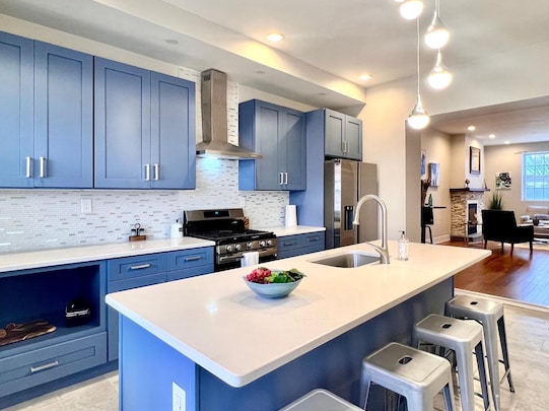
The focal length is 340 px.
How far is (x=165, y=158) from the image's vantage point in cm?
316

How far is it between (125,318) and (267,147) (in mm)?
2839

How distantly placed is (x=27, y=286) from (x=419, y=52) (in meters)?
4.17

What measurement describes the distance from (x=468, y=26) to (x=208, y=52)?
2426 millimetres

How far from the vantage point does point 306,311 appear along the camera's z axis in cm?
132

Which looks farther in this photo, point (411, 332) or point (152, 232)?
point (152, 232)

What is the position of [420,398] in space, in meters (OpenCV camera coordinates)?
(0.56, 0.73, 1.28)

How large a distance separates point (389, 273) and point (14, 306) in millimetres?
2654

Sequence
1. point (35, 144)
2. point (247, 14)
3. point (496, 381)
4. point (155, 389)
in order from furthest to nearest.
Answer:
point (247, 14) → point (35, 144) → point (496, 381) → point (155, 389)

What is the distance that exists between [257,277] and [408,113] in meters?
3.75

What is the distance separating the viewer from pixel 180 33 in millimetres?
2802

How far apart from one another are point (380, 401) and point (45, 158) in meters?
2.70

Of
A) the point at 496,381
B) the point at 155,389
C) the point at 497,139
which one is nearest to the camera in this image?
the point at 155,389

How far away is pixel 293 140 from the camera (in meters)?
4.38

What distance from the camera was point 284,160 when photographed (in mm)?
4264

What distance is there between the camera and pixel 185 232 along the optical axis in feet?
11.7

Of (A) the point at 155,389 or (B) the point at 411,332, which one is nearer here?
(A) the point at 155,389

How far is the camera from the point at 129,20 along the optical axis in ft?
8.50

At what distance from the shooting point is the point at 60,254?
249 centimetres

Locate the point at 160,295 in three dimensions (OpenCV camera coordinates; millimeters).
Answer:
(-500, 397, 1521)

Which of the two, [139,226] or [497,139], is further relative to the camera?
[497,139]

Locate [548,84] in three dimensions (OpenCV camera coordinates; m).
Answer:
(2.78, -1.23, 3.30)

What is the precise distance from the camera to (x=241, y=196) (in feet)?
13.6
